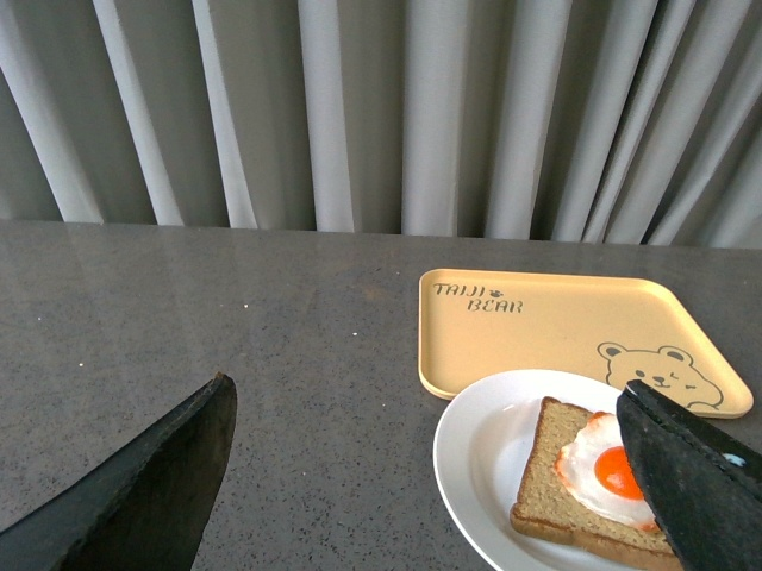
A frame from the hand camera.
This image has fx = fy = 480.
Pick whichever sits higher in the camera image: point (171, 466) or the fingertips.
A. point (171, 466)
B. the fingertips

B.

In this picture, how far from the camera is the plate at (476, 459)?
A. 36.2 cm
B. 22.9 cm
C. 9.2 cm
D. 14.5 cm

A.

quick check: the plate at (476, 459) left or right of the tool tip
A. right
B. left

A.

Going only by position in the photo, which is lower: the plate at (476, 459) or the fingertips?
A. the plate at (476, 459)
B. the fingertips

A.

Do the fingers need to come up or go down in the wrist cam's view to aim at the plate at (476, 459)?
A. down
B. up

A.

